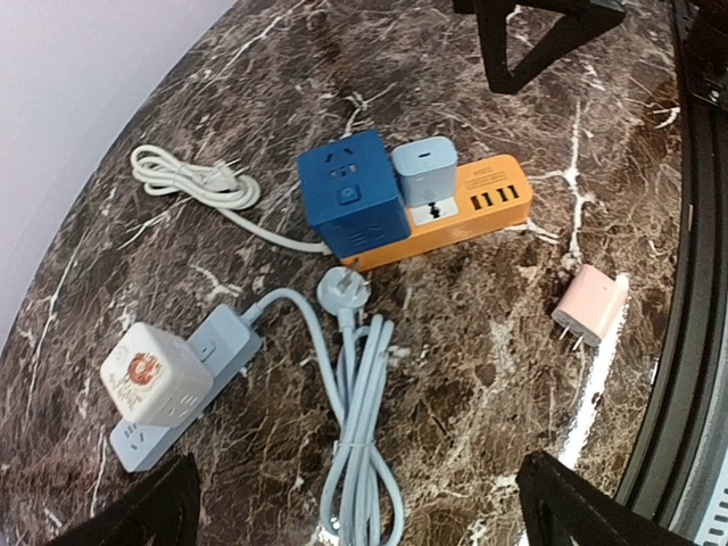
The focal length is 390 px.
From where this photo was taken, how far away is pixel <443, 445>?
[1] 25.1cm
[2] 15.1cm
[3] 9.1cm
[1]

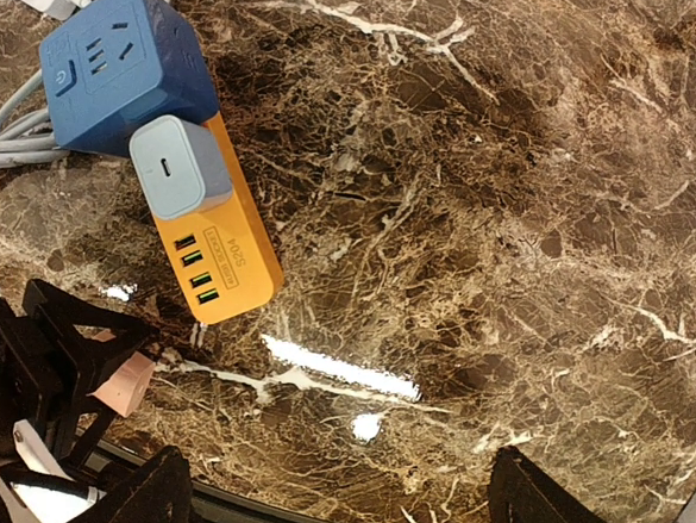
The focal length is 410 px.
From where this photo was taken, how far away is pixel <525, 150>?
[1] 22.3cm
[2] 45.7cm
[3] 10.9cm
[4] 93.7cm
[1]

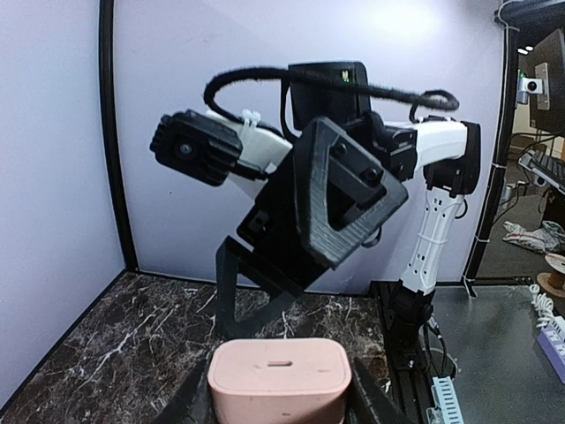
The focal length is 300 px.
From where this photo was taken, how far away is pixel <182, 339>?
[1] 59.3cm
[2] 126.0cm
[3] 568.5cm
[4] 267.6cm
[1]

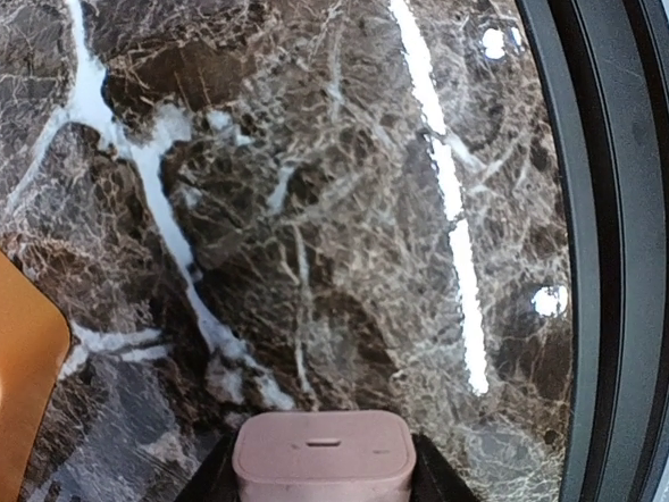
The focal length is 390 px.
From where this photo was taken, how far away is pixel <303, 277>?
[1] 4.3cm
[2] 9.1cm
[2]

